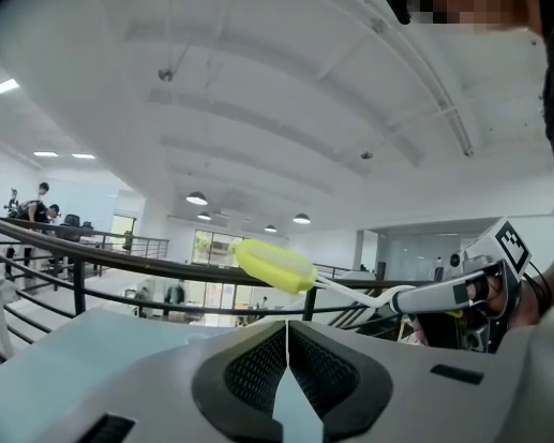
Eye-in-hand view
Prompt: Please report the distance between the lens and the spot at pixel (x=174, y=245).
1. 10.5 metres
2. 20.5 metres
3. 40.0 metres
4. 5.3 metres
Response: 4

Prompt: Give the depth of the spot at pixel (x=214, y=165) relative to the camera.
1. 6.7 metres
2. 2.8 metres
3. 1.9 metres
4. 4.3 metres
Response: 4

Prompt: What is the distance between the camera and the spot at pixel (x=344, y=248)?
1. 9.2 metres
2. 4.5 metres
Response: 2

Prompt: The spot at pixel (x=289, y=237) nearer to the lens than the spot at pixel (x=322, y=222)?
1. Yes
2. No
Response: 2

